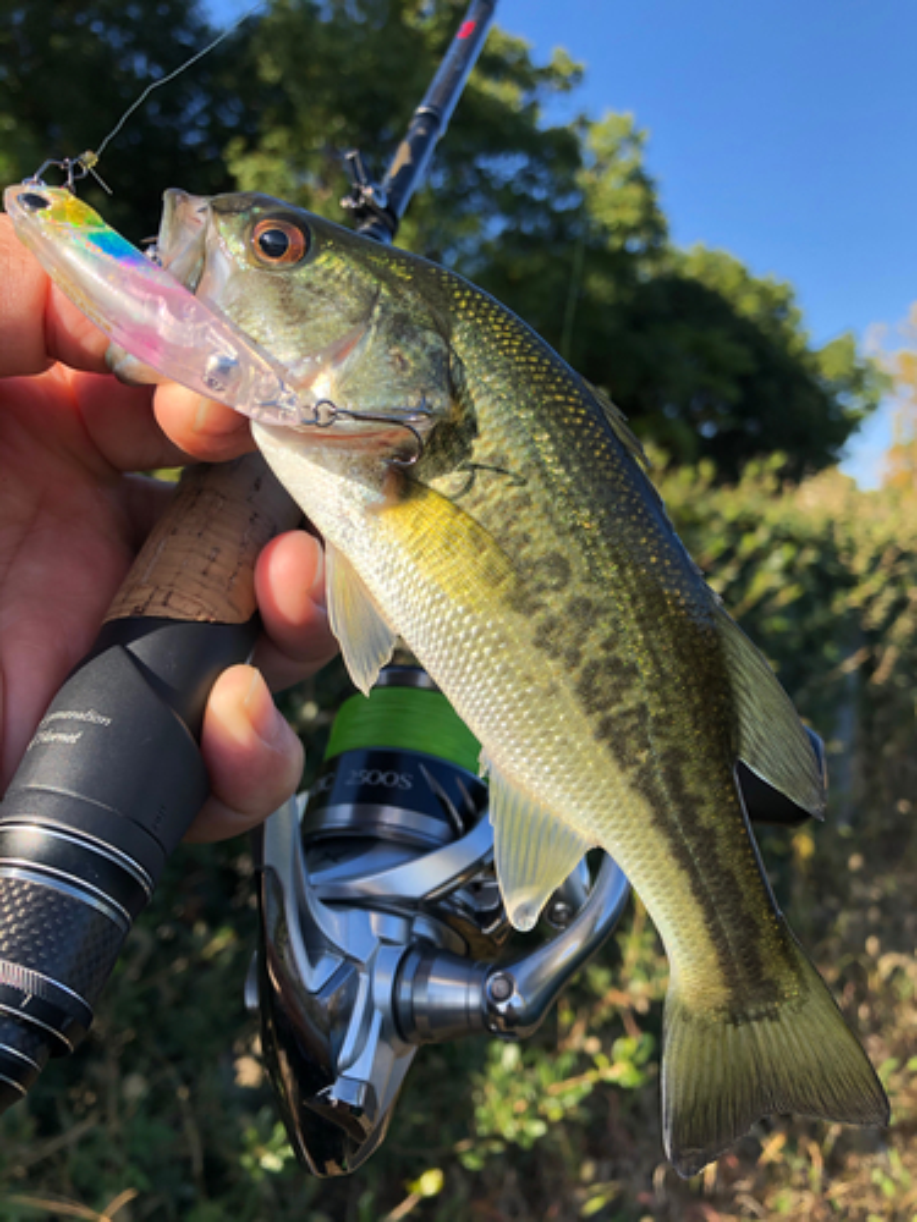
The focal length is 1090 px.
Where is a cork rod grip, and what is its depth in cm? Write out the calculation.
Location: (209, 546)
Edges: (108, 621), (270, 470)
Apparent span = sqrt((270 - 108)**2 + (621 - 470)**2) = 221 px
Physical span ~ 5.0 cm
Depth = focal length * physical span / apparent span = 1090 * 5.0 / 221 = 24.7 cm
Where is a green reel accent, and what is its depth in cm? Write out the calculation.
Location: (404, 727)
Edges: (336, 717), (480, 744)
Apparent span = sqrt((480 - 336)**2 + (744 - 717)**2) = 147 px
Physical span ~ 3.9 cm
Depth = focal length * physical span / apparent span = 1090 * 3.9 / 147 = 28.9 cm
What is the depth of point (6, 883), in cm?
18.5
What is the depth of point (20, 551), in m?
0.271
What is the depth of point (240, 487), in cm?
25.6
